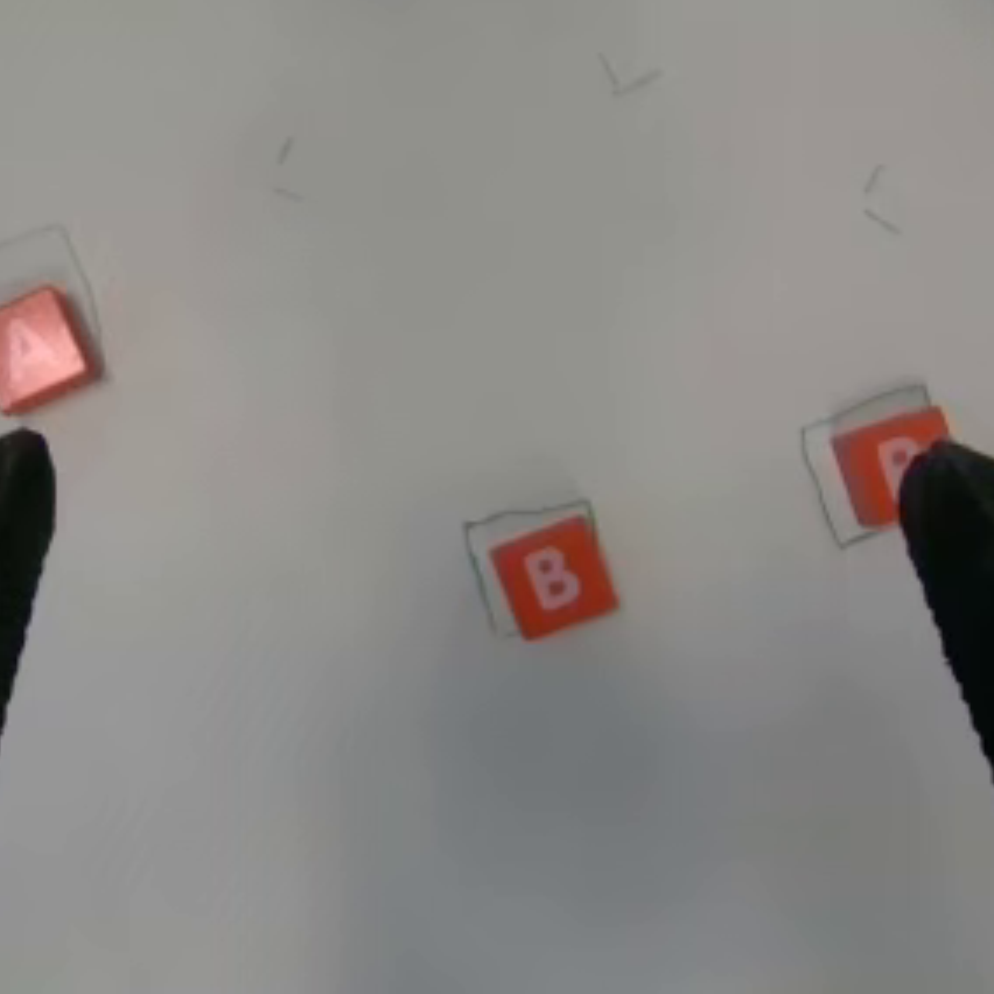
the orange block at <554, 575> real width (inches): 1.2
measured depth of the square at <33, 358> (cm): 33.9
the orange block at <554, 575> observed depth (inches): 13.3
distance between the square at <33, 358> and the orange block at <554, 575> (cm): 16.9
